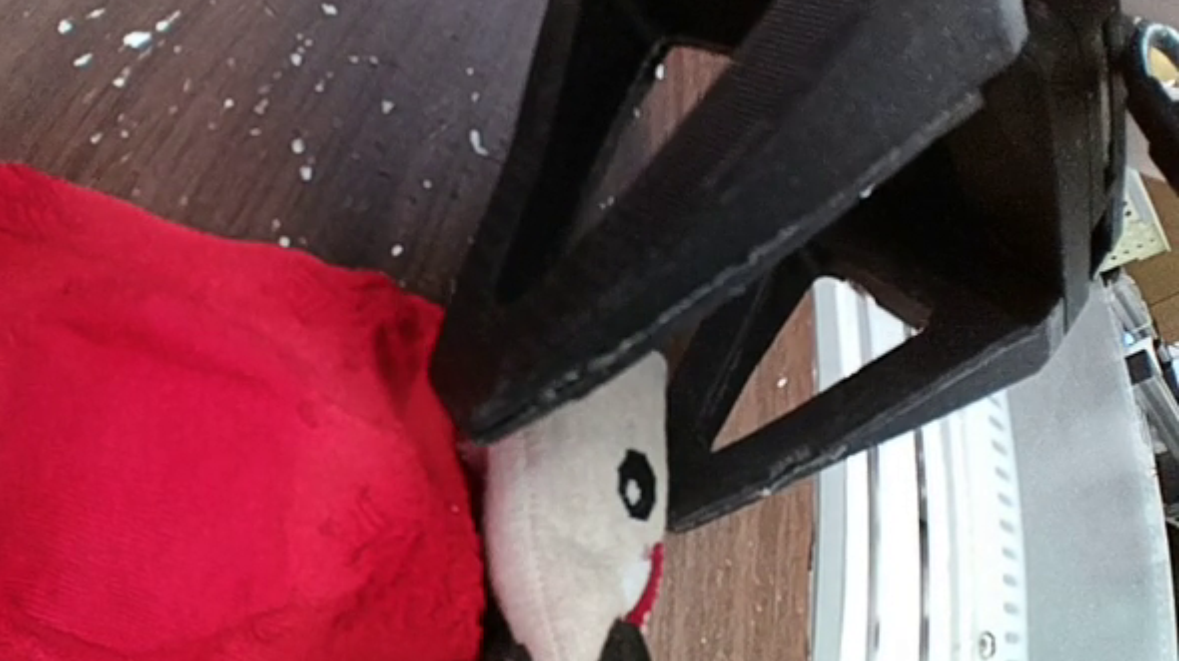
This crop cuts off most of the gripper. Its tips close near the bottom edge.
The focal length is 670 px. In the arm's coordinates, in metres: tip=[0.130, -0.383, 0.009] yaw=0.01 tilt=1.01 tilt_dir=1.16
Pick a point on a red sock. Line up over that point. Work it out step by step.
Red sock: at (186, 518)
Spot straight below the gripper: (522, 645)
Gap right in the picture: about -0.056 m
Gap up in the picture: about 0.013 m
Picture right, in the arm's axes = (cos(yaw), sin(yaw)) = (cos(0.01), sin(0.01)) = (1.000, 0.010)
Picture up, in the arm's axes = (-sin(yaw), cos(yaw)) = (-0.010, 1.000)
Move = gap right * picture right + gap up * picture up = -0.056 * (1.000, 0.010) + 0.013 * (-0.010, 1.000) = (-0.056, 0.012) m
Goal = tip + move = (0.130, -0.383) + (-0.056, 0.012) = (0.074, -0.371) m
Length of the move = sqrt((-0.056)^2 + 0.012^2) = 0.057 m
Lined up before moving (within 0.02 m)? 0.057 >= 0.02, so no
